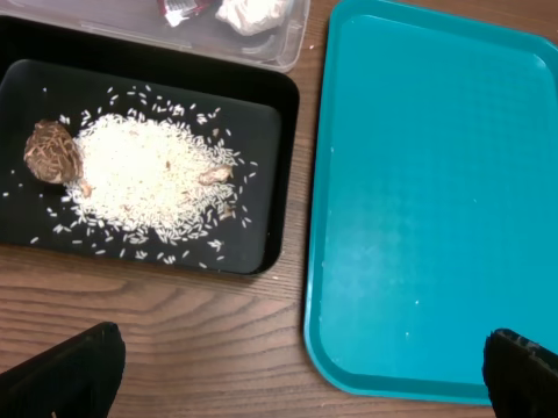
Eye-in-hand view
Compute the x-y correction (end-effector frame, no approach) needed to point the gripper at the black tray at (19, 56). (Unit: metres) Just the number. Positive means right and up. -0.255, 0.049
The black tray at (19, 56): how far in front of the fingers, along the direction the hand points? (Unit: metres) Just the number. 0.287
